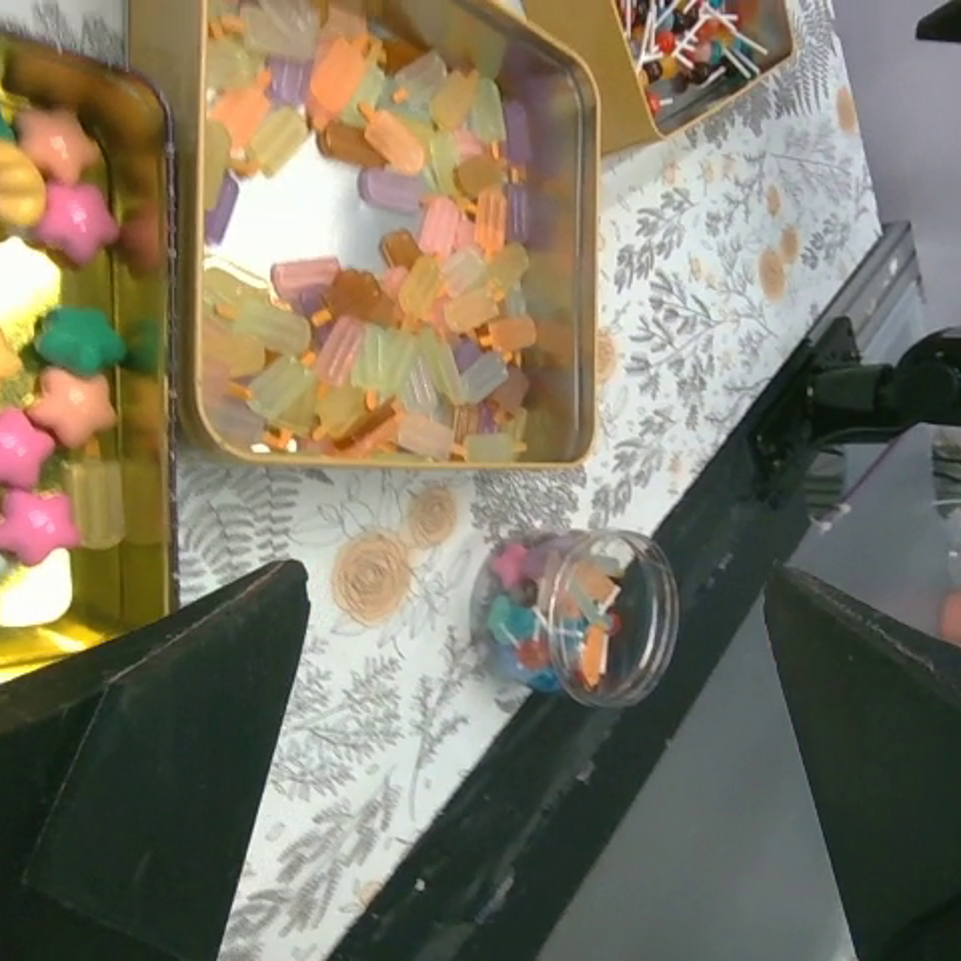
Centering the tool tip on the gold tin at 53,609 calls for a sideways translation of 15.4cm left.
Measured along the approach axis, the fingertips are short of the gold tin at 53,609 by 4.5cm.
